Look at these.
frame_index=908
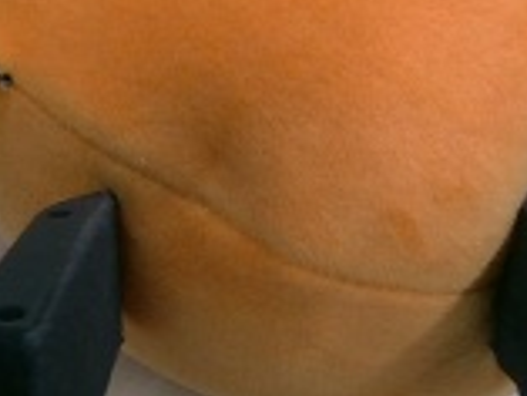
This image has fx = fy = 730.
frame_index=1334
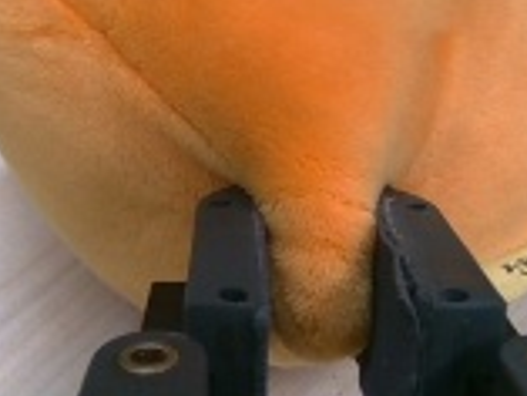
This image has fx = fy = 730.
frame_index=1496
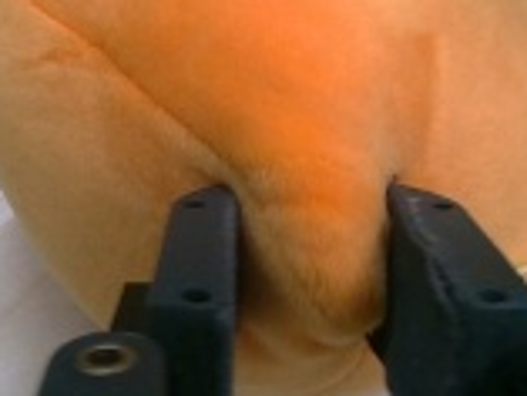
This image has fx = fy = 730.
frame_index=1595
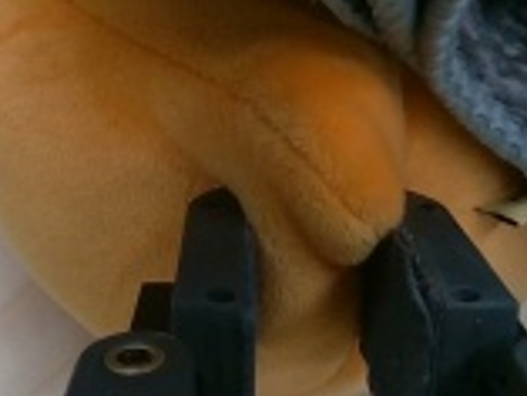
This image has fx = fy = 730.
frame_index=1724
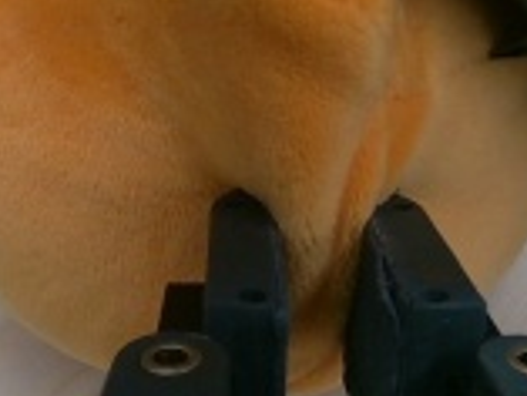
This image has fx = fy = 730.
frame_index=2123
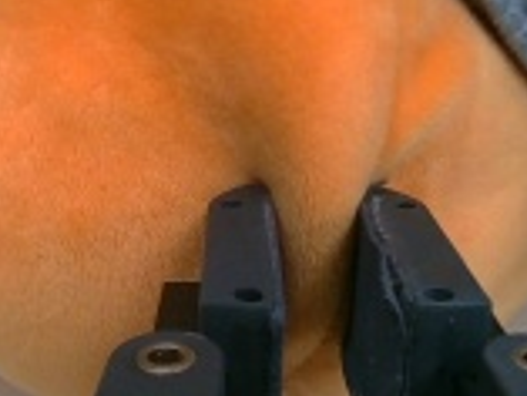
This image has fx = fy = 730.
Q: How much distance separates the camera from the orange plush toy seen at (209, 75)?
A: 9.7cm
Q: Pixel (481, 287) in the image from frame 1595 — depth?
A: 7.8cm
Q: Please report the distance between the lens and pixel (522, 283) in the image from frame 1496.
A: 7.7cm
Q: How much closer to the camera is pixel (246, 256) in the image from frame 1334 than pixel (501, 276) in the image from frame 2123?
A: 5.4cm
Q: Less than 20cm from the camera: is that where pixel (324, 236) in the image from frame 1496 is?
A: Yep
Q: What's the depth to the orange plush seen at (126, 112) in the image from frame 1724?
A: 9.8cm
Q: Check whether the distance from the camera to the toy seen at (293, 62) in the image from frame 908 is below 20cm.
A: Yep
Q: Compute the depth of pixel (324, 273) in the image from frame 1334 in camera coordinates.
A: 9.1cm
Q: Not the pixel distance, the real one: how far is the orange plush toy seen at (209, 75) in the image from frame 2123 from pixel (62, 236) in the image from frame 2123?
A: 3.0cm
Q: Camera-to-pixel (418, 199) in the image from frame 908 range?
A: 8.9cm
